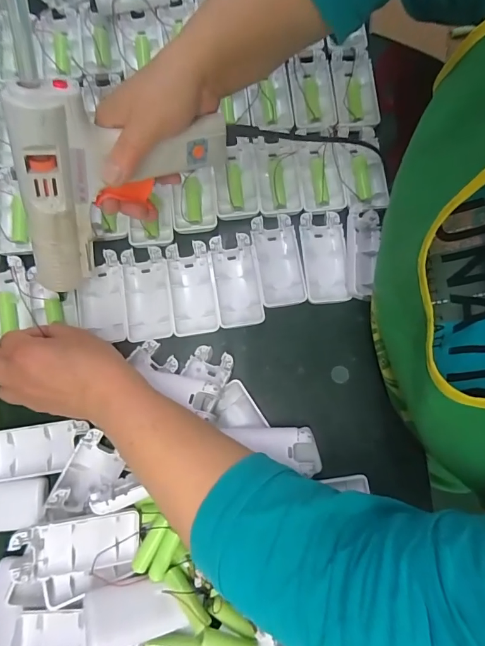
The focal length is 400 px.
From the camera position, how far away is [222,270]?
41.0 centimetres

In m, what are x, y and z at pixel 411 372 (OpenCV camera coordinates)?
(0.115, 0.034, 0.269)

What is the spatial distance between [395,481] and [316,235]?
25.3 centimetres

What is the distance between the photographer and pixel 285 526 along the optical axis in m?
0.240

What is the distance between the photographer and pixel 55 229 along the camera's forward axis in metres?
0.320

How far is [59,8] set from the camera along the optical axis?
466 mm

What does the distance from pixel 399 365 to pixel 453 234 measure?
95 millimetres

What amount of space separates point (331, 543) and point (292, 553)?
0.95 inches

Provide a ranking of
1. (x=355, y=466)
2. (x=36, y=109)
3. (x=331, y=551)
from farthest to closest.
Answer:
(x=355, y=466)
(x=36, y=109)
(x=331, y=551)

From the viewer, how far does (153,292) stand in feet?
1.367

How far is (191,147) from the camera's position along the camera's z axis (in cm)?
32.8

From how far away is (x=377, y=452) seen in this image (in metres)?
0.377

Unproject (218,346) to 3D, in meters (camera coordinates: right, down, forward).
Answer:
(-0.024, 0.024, 0.399)

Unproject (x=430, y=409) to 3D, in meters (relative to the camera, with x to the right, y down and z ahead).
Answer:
(0.120, 0.055, 0.253)

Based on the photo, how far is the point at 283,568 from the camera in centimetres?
22.8

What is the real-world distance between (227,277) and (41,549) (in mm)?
288

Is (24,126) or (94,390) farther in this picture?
(94,390)

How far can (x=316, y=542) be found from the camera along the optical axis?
9.19 inches

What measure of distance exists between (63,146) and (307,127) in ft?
0.865

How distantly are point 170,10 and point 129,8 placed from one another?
0.047 meters

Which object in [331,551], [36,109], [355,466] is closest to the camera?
[331,551]

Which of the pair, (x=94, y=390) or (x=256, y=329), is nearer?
(x=94, y=390)
